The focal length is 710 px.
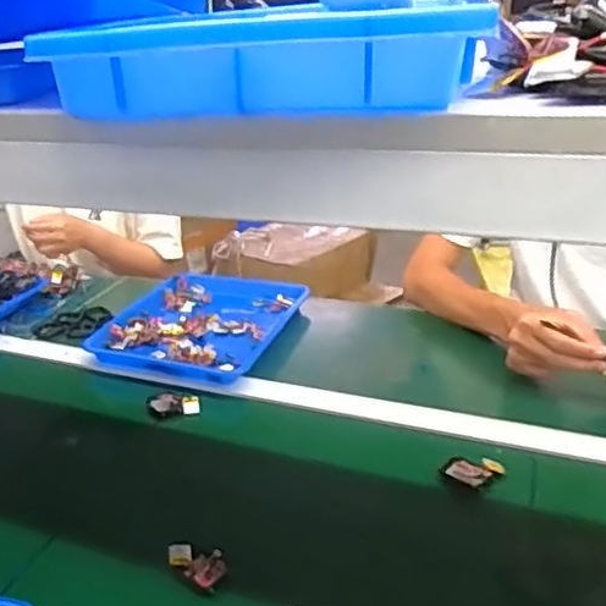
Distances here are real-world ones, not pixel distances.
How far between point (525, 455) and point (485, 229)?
518 mm

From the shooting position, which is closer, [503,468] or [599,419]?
[503,468]

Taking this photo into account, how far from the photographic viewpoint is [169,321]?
1.056 m

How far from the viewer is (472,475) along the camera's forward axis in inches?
29.69

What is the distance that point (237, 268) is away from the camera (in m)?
2.637

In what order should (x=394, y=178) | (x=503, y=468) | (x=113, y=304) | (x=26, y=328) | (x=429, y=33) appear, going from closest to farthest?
(x=429, y=33), (x=394, y=178), (x=503, y=468), (x=26, y=328), (x=113, y=304)

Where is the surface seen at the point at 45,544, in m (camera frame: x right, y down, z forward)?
(-0.243, 0.227, 0.649)

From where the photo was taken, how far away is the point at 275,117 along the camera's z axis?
1.127 feet

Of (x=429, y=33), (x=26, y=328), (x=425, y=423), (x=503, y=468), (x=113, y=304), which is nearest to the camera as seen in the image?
(x=429, y=33)

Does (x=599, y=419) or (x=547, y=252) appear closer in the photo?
(x=599, y=419)

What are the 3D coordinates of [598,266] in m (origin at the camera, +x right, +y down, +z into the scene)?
(0.400, -0.054, 1.093)

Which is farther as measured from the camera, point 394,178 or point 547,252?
point 547,252

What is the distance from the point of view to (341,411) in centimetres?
88.2

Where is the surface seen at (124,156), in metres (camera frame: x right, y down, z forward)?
(-0.098, -0.080, 0.375)

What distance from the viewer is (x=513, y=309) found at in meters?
0.973

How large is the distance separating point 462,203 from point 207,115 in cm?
12.6

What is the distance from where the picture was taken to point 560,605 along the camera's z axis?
1136 mm

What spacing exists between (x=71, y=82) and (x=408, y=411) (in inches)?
24.96

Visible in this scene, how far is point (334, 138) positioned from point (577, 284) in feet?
2.777

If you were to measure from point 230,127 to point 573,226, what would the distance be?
0.160m

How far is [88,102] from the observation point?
13.57 inches

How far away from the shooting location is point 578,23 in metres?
0.384
